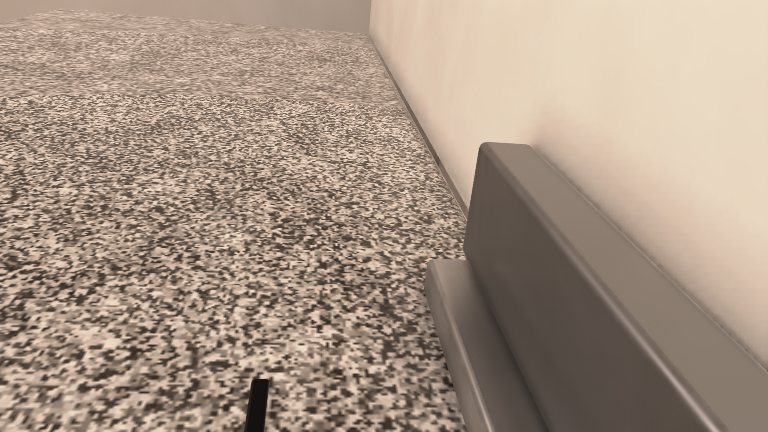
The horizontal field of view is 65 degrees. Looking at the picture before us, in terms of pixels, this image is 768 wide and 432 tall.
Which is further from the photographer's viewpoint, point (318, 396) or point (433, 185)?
point (433, 185)

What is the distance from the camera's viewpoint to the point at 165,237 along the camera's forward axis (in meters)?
0.488

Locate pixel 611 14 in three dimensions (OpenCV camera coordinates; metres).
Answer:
(0.123, -0.109, 0.330)

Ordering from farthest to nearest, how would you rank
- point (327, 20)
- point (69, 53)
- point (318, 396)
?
1. point (327, 20)
2. point (69, 53)
3. point (318, 396)

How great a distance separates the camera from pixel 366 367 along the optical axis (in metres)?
0.360

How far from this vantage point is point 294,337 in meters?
0.381

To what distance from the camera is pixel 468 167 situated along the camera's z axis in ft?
1.995

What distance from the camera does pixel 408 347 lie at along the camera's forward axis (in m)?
0.383

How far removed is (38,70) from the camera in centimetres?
96.9

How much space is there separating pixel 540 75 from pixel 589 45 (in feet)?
0.244

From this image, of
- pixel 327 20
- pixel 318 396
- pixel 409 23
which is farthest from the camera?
pixel 327 20

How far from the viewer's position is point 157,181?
0.593 metres

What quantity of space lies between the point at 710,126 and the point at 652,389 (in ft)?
0.359

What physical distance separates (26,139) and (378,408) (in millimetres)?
549

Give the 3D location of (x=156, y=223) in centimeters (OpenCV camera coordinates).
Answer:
(-19.0, 0.6, 50.9)

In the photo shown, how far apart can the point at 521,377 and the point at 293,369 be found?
0.129 metres

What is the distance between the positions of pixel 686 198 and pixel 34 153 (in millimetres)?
619

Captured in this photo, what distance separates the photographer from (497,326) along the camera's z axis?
0.368m

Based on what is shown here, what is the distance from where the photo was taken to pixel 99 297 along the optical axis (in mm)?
401

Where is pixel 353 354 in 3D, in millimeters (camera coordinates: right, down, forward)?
(-19, 84, 371)

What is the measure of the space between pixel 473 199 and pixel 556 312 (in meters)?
0.162

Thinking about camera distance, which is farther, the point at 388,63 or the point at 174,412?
the point at 388,63

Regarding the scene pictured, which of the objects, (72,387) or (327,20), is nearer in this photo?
(72,387)
